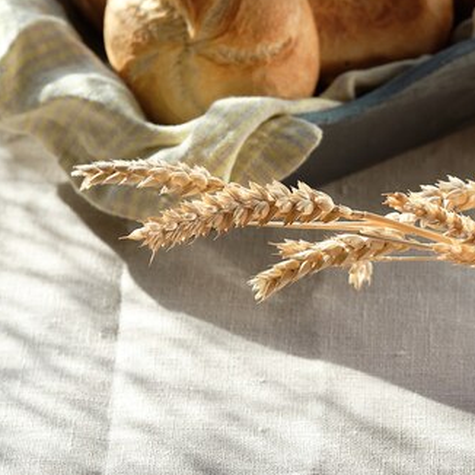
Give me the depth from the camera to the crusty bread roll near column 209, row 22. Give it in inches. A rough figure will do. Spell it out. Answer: thirty inches
